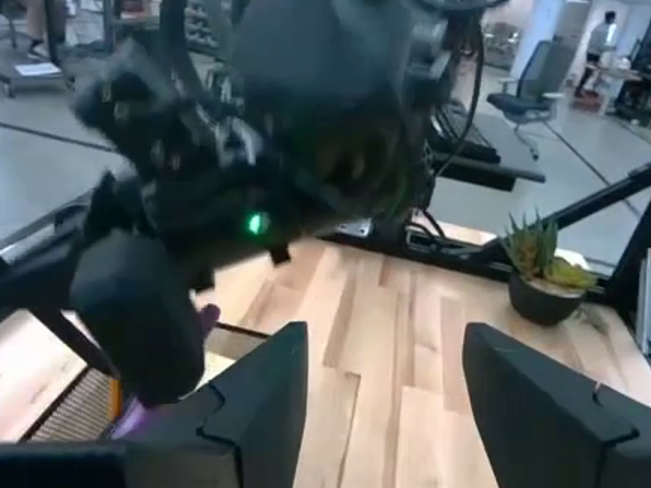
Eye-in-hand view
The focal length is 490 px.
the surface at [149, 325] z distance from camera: 7.0 in.
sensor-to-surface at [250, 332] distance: 21.6 in.
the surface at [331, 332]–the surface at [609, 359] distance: 14.7 in.
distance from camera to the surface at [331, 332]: 22.5 in.
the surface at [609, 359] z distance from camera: 24.4 in.
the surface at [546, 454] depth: 2.8 in.
